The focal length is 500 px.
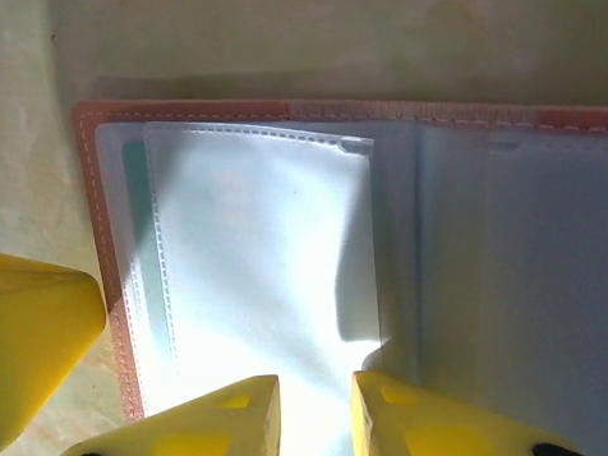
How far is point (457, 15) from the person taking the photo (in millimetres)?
74

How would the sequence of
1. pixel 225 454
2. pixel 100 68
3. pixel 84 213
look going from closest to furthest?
pixel 225 454 → pixel 100 68 → pixel 84 213

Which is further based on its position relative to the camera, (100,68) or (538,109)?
(100,68)

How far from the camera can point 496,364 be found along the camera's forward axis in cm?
8.6

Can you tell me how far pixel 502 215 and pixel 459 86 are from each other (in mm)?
21

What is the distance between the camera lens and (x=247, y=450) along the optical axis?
6.6 cm

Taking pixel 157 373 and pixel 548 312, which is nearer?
pixel 548 312

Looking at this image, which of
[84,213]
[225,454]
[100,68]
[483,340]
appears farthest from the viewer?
[84,213]

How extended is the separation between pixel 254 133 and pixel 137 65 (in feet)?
0.12

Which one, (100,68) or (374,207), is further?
(100,68)

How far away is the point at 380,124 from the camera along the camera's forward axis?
0.08 metres

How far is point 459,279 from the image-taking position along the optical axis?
85 millimetres

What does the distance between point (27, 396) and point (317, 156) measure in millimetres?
82

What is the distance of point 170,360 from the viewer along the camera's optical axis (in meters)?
0.13

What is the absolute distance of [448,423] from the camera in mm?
72

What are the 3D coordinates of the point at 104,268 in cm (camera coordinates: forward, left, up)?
(13.7, 5.5, -1.1)

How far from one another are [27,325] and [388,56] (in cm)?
9.4

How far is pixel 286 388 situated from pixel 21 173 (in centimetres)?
10.3

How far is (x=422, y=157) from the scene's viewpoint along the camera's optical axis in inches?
3.21

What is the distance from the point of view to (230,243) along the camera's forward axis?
10.8cm

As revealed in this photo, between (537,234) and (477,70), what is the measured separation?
0.03 metres

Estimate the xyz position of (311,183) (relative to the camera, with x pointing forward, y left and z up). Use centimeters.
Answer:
(9.2, -0.1, 0.8)

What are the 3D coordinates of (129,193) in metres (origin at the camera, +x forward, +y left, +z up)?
(0.121, 0.042, 0.008)
